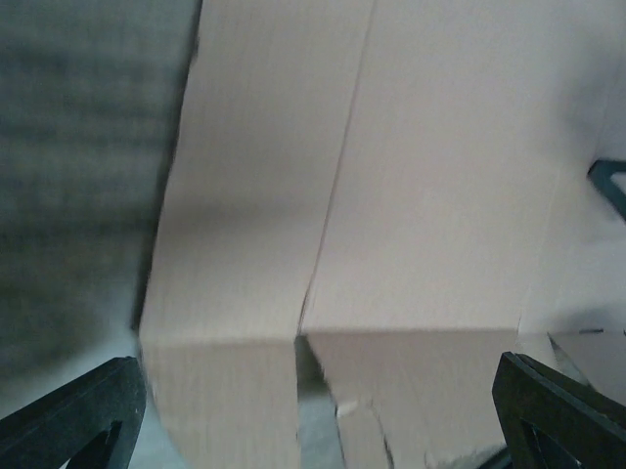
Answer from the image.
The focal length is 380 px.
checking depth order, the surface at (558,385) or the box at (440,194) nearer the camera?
the surface at (558,385)

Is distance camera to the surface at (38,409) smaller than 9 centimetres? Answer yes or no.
yes

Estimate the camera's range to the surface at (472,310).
22.3 centimetres

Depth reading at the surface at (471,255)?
21.2 centimetres

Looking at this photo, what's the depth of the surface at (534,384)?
7.7 centimetres

